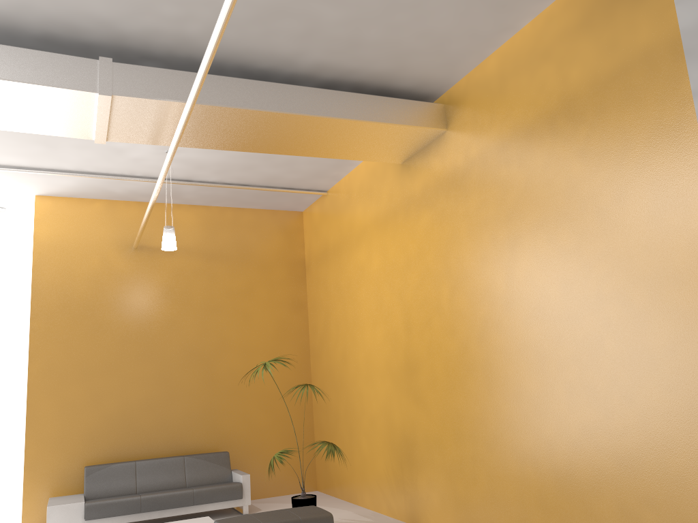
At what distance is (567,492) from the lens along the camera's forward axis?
464 cm

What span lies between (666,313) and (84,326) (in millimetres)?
7399

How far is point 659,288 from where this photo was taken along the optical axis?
3947 mm

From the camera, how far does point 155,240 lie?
30.0 feet

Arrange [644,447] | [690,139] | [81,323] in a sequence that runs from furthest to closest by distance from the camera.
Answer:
[81,323], [644,447], [690,139]

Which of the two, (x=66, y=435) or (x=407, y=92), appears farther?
(x=66, y=435)

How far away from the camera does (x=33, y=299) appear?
27.2ft

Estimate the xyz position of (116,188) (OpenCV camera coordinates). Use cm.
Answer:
(-329, -103, 853)

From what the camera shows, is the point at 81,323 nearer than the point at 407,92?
No

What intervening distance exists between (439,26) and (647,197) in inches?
89.3

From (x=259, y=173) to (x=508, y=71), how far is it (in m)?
4.00

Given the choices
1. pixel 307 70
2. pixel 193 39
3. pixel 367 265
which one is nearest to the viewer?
pixel 193 39

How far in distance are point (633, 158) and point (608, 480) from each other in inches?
89.4

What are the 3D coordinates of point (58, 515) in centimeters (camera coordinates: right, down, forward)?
(-336, 295, 701)

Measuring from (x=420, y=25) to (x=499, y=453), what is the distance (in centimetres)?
379

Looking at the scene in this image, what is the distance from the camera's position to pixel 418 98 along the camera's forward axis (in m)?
6.42

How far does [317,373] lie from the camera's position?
9.47 meters

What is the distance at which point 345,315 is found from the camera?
8536mm

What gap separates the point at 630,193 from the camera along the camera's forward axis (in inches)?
164

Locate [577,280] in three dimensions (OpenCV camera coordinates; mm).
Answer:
(1735, 143, 4600)

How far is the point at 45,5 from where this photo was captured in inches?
179

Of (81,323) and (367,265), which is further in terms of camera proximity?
(81,323)

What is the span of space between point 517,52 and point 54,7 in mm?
3766
